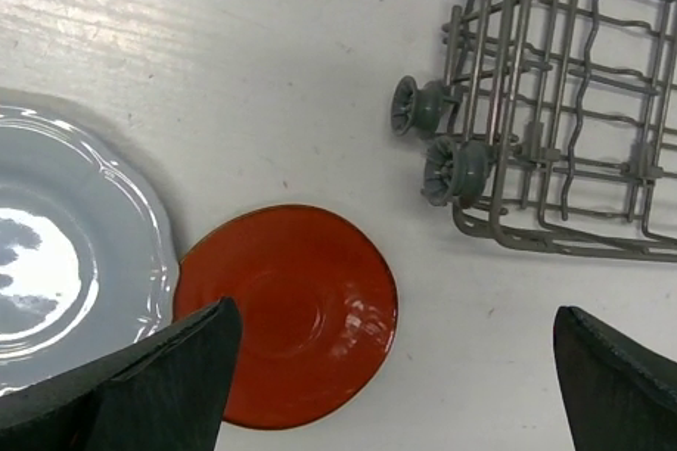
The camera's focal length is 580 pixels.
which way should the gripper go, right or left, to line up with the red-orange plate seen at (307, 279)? left
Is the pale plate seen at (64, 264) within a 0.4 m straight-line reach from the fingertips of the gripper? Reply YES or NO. YES
